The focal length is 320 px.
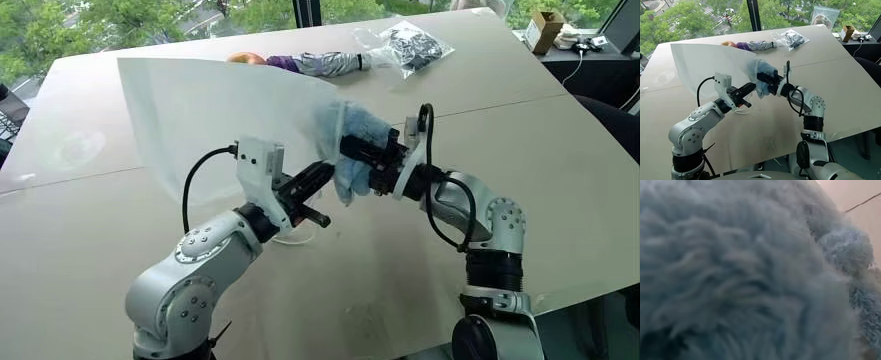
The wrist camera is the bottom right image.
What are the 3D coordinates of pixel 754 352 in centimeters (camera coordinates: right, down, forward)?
(-0.1, 1.3, 5.2)

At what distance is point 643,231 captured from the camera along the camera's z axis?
0.046m

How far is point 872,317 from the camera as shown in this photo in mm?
91

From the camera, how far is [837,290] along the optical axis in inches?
2.17

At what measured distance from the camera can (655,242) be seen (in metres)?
0.046

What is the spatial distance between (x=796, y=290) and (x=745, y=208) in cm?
1.6

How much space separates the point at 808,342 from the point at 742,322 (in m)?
0.011

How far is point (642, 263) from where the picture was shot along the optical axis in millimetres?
45

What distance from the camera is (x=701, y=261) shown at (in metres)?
0.048

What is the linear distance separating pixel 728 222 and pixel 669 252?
0.011 m

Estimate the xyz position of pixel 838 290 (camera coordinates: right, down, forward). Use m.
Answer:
(0.012, 0.003, 0.055)

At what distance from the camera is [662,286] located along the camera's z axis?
1.85 inches

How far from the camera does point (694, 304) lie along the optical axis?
49 millimetres

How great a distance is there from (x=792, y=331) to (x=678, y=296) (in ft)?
0.061

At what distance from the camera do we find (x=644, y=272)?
0.149 feet

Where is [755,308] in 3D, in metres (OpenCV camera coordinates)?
(-0.001, 0.006, 0.052)
